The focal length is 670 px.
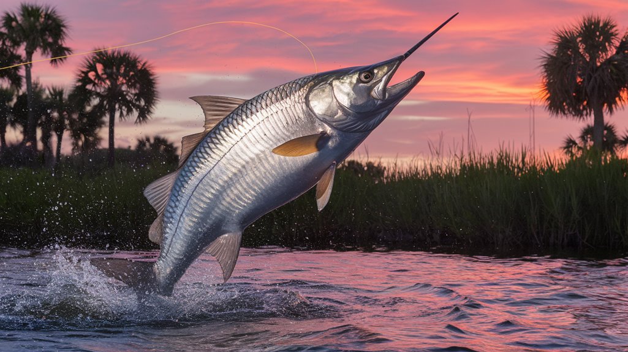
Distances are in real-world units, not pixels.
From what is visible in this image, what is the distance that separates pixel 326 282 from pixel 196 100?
133 inches

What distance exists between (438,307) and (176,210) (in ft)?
8.21

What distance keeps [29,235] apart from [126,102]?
26743mm

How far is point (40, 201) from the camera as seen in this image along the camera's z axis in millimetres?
14141

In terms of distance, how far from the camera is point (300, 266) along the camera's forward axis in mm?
8328

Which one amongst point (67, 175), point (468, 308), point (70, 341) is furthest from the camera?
point (67, 175)

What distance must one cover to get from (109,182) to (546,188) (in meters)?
8.73

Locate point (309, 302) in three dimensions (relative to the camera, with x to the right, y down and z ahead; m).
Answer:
(-0.04, 1.11, 5.95)

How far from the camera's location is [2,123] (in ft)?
135

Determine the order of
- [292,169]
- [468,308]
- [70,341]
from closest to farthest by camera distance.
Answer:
[292,169] → [70,341] → [468,308]

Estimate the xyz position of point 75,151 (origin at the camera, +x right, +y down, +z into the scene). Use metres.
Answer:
(-13.49, -1.38, 38.06)

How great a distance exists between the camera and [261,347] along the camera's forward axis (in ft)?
14.2

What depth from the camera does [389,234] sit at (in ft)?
40.1

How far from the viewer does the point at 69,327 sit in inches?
202

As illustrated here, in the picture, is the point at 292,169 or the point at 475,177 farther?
the point at 475,177

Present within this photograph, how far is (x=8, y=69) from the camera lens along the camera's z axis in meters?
36.2

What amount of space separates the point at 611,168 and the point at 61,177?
12.6 meters

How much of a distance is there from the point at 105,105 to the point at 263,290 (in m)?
34.6

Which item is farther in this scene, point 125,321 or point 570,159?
point 570,159

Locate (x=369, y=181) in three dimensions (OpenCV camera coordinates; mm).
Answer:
(1103, 110, 13484)

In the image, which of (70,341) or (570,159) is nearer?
(70,341)

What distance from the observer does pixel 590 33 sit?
117ft

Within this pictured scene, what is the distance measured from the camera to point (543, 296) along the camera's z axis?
615cm
